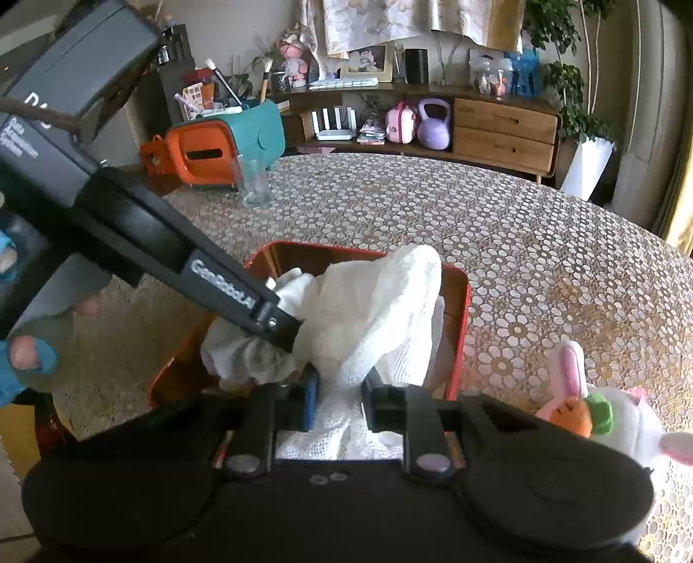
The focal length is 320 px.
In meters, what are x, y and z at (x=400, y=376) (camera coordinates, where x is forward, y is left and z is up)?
(0.137, -0.026, -0.035)

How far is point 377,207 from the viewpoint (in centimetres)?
44.4

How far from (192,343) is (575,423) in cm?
25.2

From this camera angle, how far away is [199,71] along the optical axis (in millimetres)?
1837

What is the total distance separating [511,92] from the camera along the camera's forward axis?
124.2cm

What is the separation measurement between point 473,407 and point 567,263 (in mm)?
347

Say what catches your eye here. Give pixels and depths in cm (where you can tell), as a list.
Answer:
- case (221, 147): 47.8 cm
- wooden sideboard (503, 130): 120.9 cm
- box (464, 303): 21.8 cm
- glass (254, 182)

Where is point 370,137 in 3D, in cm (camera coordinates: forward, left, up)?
(155.8, -15.6, 83.1)

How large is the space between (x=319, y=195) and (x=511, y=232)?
0.289 meters

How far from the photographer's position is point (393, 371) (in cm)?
13.7

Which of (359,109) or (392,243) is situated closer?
(392,243)

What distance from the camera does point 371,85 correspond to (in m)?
1.477

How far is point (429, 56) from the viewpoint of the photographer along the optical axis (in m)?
1.366

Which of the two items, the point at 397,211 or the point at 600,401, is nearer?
the point at 600,401

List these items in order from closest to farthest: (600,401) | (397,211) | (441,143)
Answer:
(600,401) < (397,211) < (441,143)

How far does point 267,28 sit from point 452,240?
2.106 metres

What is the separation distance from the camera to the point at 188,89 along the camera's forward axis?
185.1cm

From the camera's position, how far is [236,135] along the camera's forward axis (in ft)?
1.486
